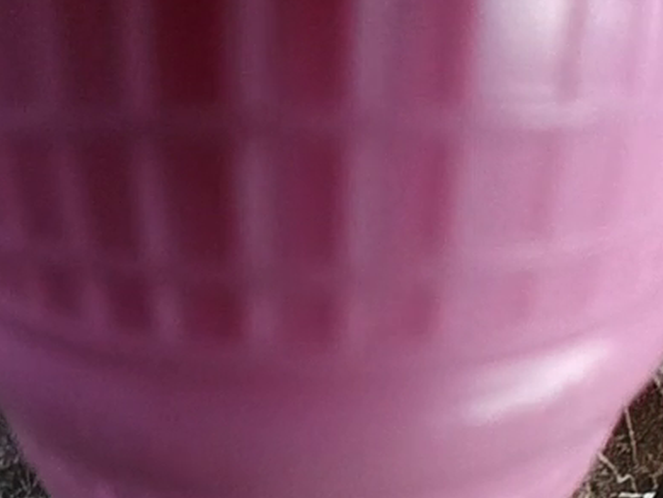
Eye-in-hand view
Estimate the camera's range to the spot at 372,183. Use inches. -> About 1.4 in
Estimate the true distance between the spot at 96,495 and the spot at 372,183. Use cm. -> About 3.6 cm
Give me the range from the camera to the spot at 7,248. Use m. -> About 0.040 m
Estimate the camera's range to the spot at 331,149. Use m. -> About 0.035 m
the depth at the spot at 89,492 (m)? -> About 0.046 m
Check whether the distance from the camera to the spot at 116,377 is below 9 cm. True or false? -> True
